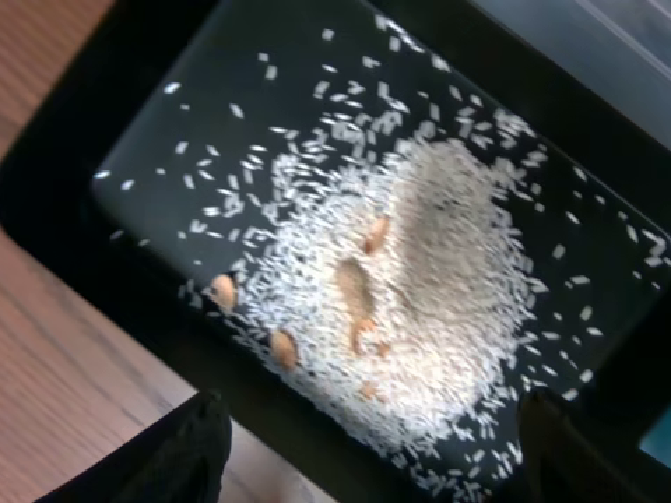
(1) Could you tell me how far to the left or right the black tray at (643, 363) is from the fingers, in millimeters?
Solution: Right 119 millimeters
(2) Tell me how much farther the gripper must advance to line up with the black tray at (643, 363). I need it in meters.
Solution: ~0.083 meters
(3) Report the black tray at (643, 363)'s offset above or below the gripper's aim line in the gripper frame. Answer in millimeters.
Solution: Down 57 millimeters
